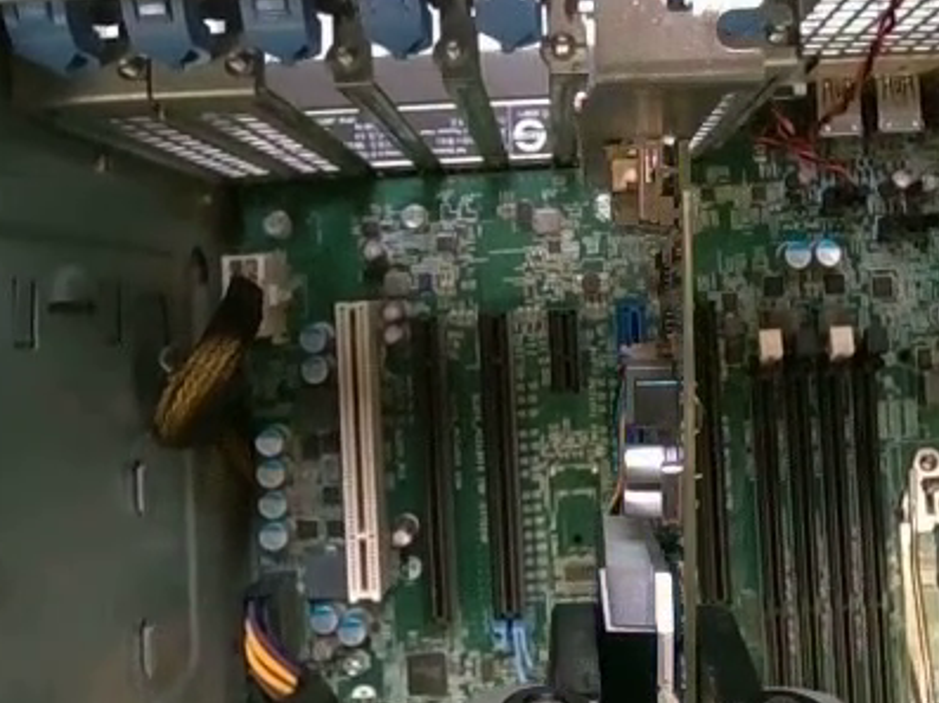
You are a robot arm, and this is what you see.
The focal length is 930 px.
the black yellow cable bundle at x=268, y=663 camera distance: 24 centimetres
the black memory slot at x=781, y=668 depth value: 28 centimetres
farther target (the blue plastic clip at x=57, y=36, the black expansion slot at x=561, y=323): The black expansion slot
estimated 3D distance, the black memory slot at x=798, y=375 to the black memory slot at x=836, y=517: 4 centimetres
